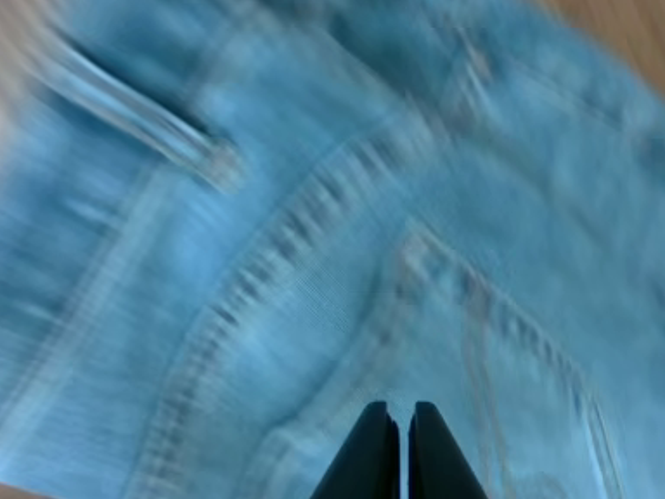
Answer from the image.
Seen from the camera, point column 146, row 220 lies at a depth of 204 millimetres.
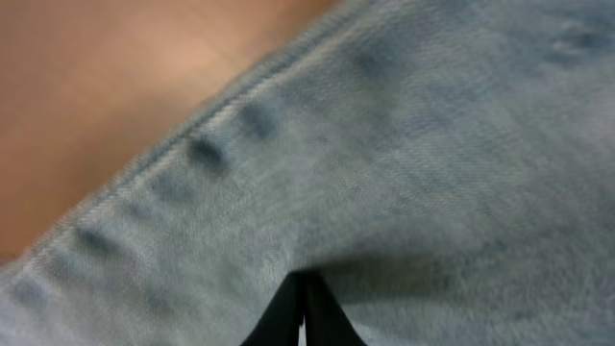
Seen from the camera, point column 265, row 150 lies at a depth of 82 millimetres.
